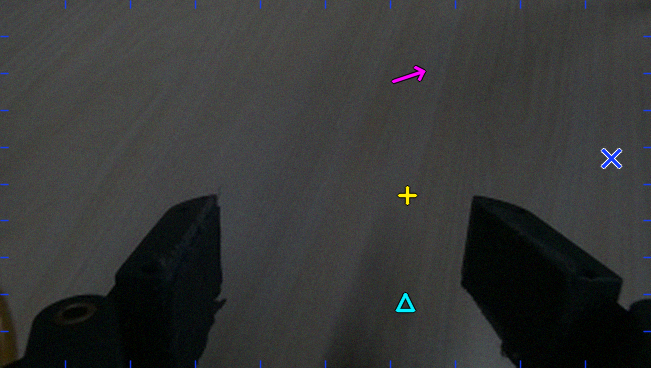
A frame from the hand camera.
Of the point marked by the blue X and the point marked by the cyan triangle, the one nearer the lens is the point marked by the cyan triangle.
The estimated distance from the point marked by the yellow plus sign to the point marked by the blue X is 9.2 cm.
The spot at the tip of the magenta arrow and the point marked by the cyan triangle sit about 11.9 cm from each other.
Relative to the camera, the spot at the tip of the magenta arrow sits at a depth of 21.9 cm.
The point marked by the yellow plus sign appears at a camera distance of 17.6 cm.
